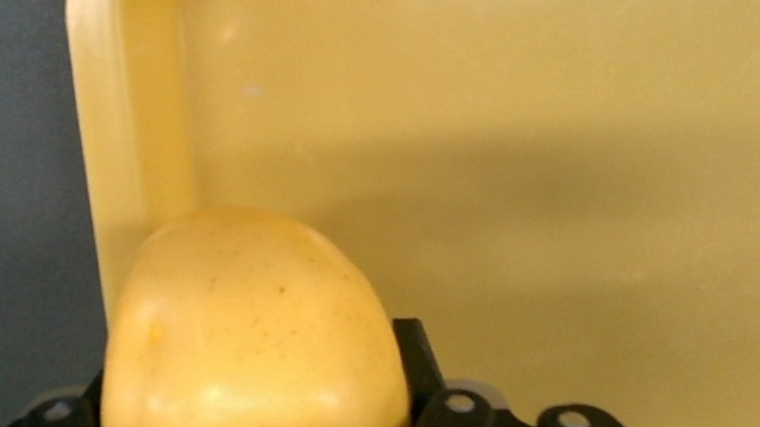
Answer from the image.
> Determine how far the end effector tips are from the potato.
Around 6.6 centimetres.
